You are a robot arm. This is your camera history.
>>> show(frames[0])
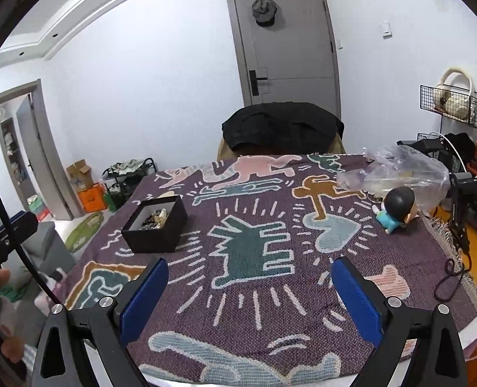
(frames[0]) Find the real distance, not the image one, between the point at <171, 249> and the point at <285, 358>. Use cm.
about 27.4 cm
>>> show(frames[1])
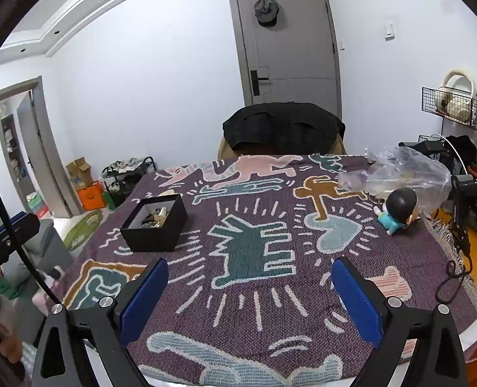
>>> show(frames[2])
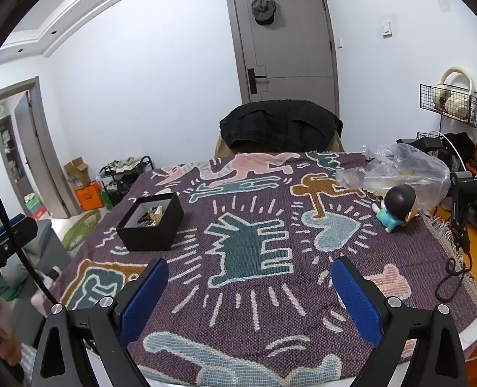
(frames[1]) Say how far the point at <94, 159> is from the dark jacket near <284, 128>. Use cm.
about 236.7 cm
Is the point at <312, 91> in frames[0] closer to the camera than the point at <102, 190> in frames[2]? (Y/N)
Y
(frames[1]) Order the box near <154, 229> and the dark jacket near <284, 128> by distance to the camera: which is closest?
the box
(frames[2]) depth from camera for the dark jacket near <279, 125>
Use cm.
about 77.6 cm
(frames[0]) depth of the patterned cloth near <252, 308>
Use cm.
about 24.2 cm
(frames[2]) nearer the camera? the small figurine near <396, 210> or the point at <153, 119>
the small figurine near <396, 210>
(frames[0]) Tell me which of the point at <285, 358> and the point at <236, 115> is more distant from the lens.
the point at <236, 115>
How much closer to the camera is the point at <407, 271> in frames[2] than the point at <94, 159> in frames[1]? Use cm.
184.6 cm
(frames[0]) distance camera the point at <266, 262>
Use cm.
about 30.9 cm
